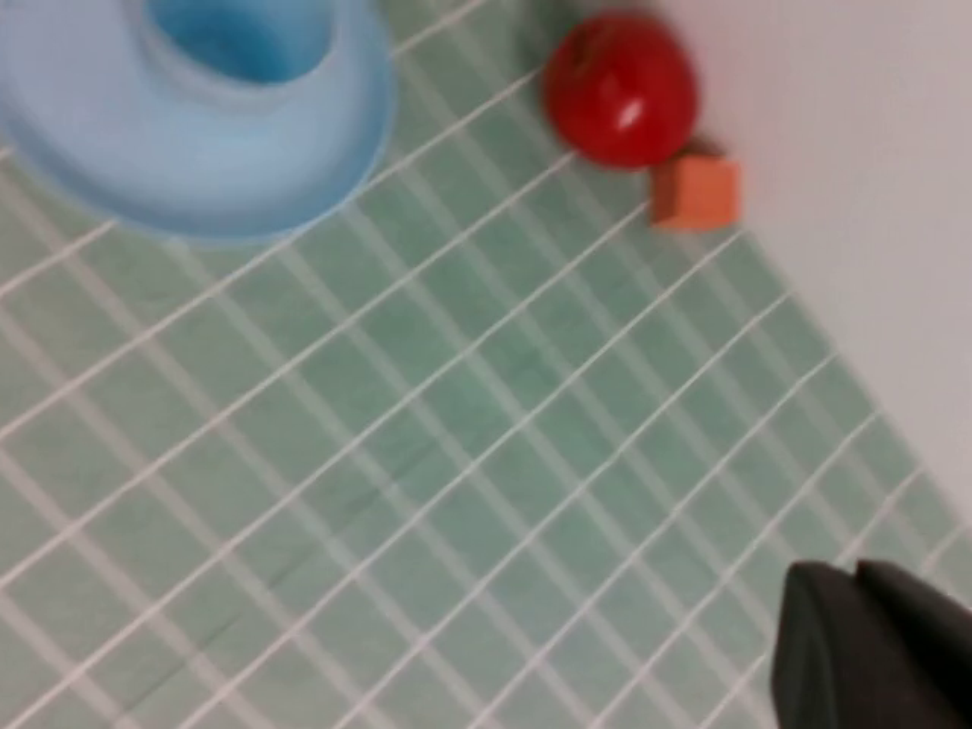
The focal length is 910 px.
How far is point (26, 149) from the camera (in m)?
0.41
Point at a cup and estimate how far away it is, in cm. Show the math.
Pixel: (240, 53)
Edges: (146, 53), (331, 53)
Size in the image = 331 - 146 = 185 px
Actual size ≈ 8.7 cm
Depth = focal length * actual size / size in the image = 910 * 8.7 / 185 = 42.8 cm
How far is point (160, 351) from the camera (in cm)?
42.6
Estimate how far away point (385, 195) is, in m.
0.48
